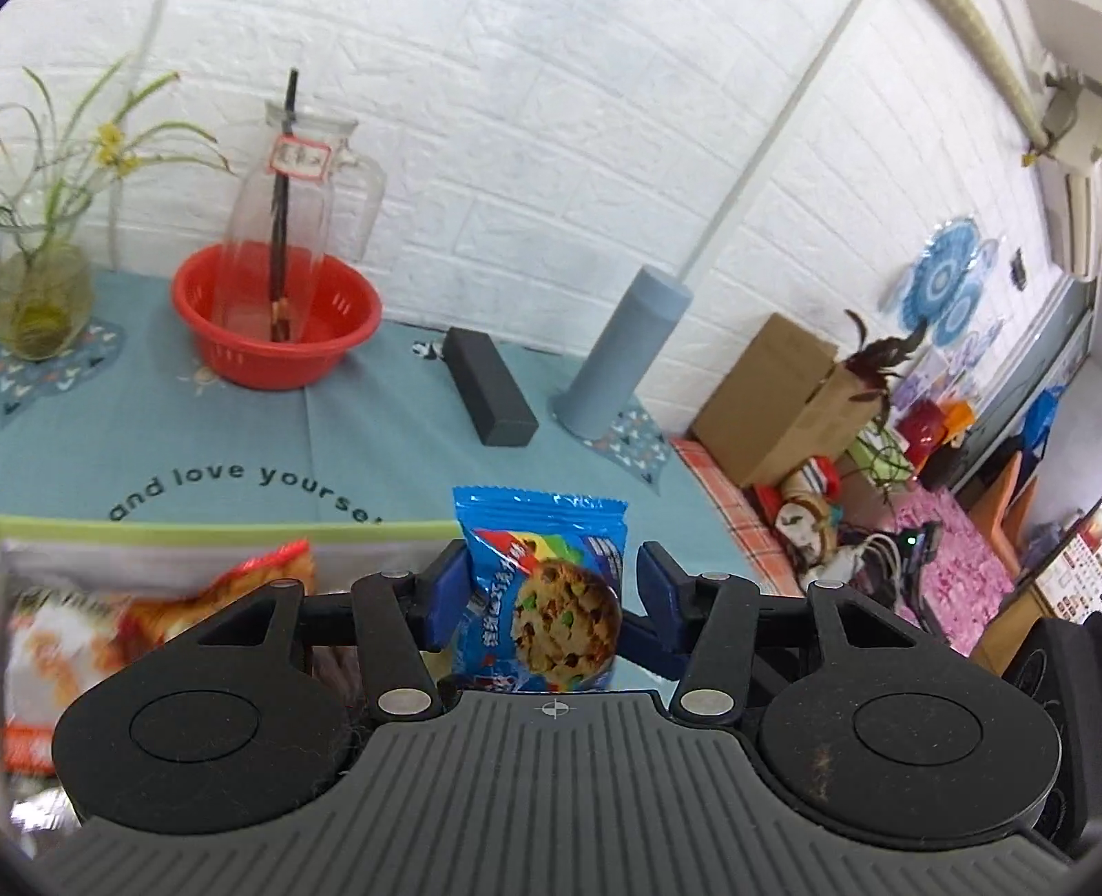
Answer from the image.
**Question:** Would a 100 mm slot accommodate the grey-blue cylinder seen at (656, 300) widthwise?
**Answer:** Yes

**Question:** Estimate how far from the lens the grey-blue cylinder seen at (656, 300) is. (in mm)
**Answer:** Roughly 459 mm

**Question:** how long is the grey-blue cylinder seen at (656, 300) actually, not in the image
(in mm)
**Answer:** Roughly 188 mm

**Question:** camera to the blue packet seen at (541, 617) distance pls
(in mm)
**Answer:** Roughly 133 mm

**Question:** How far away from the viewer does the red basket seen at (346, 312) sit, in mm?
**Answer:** Roughly 441 mm

